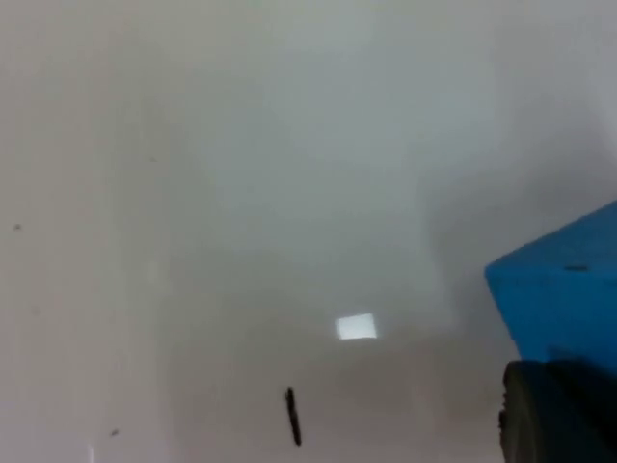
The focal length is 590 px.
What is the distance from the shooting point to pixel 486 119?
14.3 cm

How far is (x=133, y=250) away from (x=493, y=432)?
0.09 metres

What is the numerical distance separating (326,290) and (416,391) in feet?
0.10

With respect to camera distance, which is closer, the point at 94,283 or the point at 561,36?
the point at 94,283

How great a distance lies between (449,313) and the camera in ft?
0.45

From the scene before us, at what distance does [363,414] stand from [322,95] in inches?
2.84

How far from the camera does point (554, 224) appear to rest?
0.478ft

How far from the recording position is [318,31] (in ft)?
0.44

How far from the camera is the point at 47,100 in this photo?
0.394ft

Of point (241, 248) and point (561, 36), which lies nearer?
point (241, 248)

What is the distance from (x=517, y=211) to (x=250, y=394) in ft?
0.25

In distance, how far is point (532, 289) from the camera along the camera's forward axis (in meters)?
0.12

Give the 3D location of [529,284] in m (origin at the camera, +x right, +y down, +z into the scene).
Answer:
(0.043, 0.008, 0.118)

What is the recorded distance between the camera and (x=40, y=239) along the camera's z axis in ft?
0.39

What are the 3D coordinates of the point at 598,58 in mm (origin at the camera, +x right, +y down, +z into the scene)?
(72, -46, 151)

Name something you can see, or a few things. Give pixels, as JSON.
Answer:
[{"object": "blue cube", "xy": [564, 299]}]

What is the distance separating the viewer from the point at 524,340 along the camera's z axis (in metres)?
0.13
